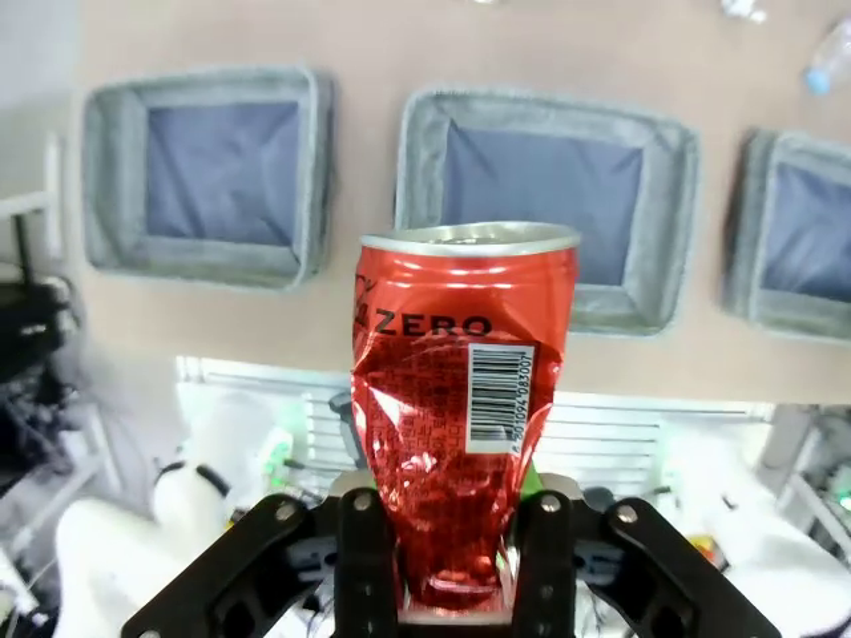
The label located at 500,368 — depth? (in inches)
3.7 in
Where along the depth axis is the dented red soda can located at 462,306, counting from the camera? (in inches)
3.6 in
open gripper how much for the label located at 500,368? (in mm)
12 mm
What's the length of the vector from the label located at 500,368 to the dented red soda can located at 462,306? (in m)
0.015 m
